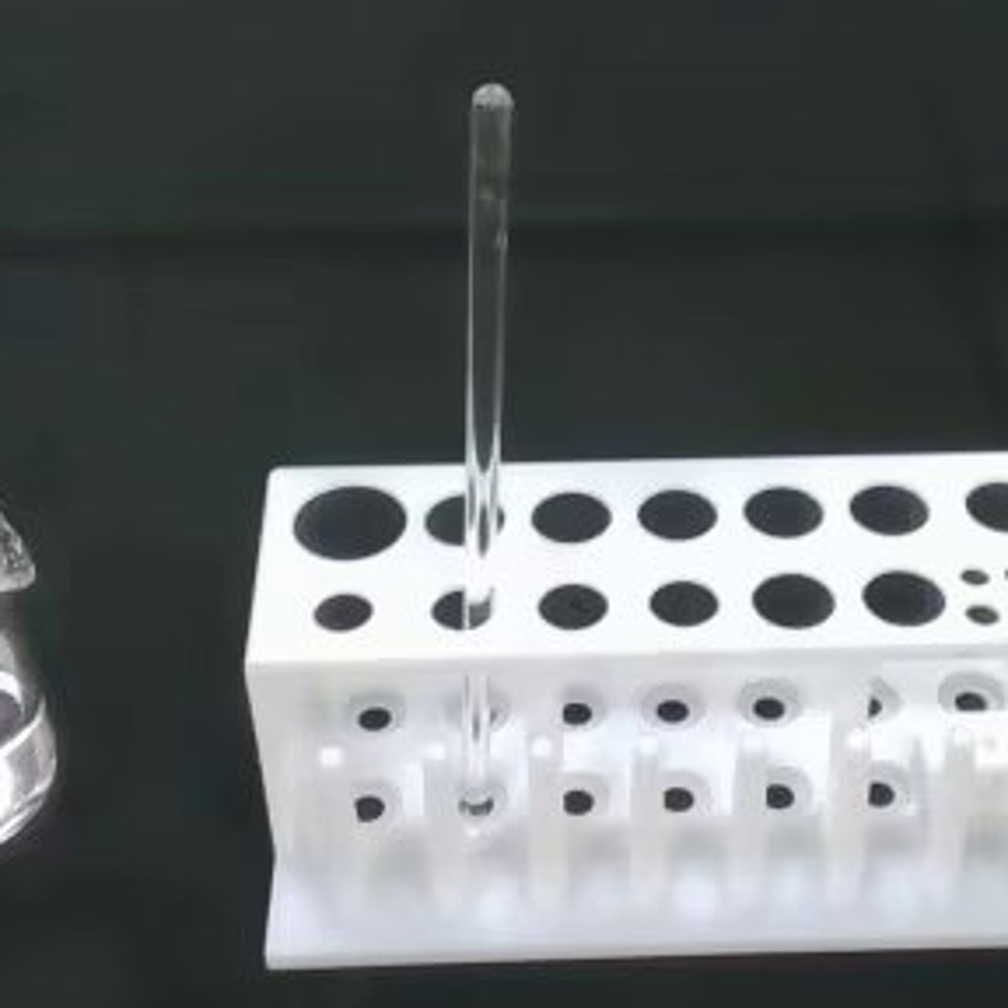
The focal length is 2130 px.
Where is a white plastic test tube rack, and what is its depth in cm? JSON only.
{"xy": [813, 701], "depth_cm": 55.1}
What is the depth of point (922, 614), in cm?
56.3
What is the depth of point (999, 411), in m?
0.73
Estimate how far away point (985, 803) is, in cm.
56.9
